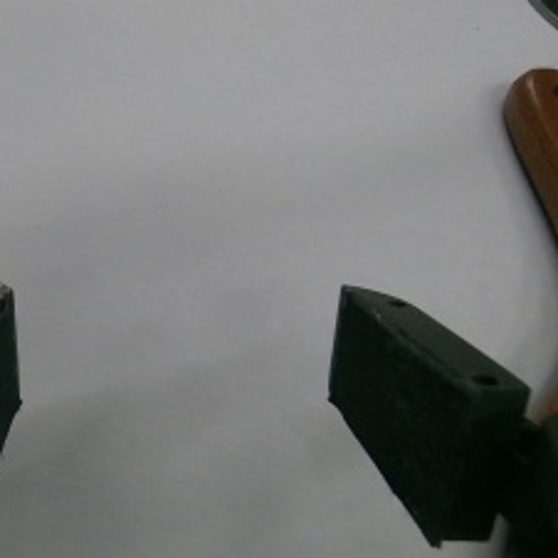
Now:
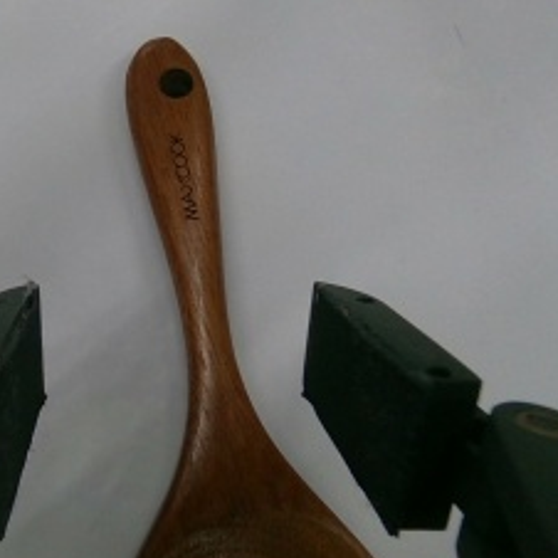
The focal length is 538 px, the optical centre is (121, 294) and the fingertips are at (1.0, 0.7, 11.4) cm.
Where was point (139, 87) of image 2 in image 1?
[534, 89]
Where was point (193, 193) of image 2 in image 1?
out of view
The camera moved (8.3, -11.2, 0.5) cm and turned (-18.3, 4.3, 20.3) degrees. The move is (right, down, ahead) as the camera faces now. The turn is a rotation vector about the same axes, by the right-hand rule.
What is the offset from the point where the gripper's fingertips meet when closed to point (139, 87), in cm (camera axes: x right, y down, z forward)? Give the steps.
Same point in image 1: (534, 89)
Lens distortion: small
Corrected for the turn = (534, 89) rotated by (18.3, -4.3, -20.3) degrees = (420, -286)
Disparity in y = -286 − 87 = -373 px
Pixels from centre = -286 − 294 = -580 px
Depth = (focal length × move down − pixels from centre × move ahead) / disparity = (538 × (-11.2) − (-580) × 0.5) / (-373) = (-6025.6 − (-290)) / (-373) = -5735.6 / (-373) = 15.4 cm
Right of the camera = (x − centre x) × depth / focal length = (139 − 121) × 15.4 / 538 = 0.5 cm
Down from the camera = (y − centre y) × depth / focal length = (87 − 294) × 15.4 / 538 = -5.9 cm
Offset = (right, down, depth) − fingertips = (0.5, -5.9, 15.4) − (1.0, 0.7, 11.4) = (-0.5, -6.6, 4.0) cm
Between the fingers? no
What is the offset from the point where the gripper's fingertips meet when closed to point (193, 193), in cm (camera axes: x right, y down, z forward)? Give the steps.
Same point in image 1: out of view, so can't triangulate
Depth ≈ 14.2 cm
Right of the camera = (x − centre x) × depth / focal length = (193 − 121) × 14.2 / 538 = 1.9 cm
Down from the camera = (y − centre y) × depth / focal length = (193 − 294) × 14.2 / 538 = -2.7 cm
Offset = (right, down, depth) − fingertips = (1.9, -2.7, 14.2) − (1.0, 0.7, 11.4) = (0.9, -3.4, 2.8) cm
Between the fingers? no
